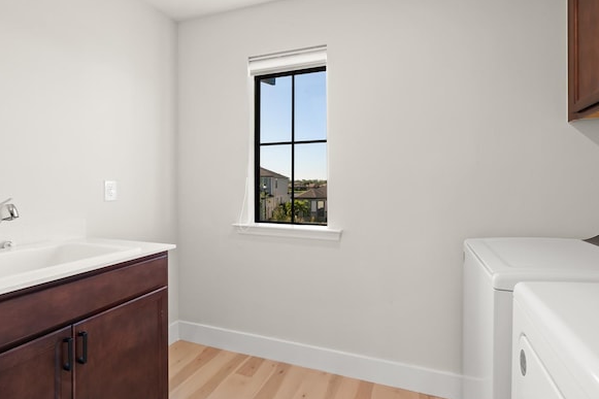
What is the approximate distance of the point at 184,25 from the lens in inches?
98.5

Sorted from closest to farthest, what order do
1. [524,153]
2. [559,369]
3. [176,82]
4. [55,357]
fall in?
[559,369]
[55,357]
[524,153]
[176,82]

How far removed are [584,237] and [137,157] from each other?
2.59 meters

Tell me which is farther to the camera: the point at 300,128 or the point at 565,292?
the point at 300,128

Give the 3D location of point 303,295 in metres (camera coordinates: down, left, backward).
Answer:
(0.63, -0.03, -2.18)

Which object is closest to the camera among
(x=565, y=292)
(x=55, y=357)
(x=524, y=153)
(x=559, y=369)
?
(x=559, y=369)

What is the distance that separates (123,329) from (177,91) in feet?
5.77

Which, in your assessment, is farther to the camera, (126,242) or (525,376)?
(126,242)

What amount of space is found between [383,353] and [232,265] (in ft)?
3.76

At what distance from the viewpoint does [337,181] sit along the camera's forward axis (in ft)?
6.79

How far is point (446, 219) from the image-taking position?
1834 mm

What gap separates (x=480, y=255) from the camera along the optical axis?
1303 mm

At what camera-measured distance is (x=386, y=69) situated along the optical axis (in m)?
1.93

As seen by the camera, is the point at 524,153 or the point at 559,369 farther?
the point at 524,153

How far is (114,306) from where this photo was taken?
1.39 meters

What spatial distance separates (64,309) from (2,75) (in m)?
1.12

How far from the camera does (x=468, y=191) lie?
1.79 m

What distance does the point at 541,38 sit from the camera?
1653 millimetres

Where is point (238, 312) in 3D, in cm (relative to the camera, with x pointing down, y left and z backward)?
(80, 42, -236)

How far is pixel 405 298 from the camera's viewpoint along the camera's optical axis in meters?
1.93

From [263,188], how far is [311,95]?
739mm

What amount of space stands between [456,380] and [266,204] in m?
1.59

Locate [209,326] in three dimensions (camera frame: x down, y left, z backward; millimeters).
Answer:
(924, 650, -2456)
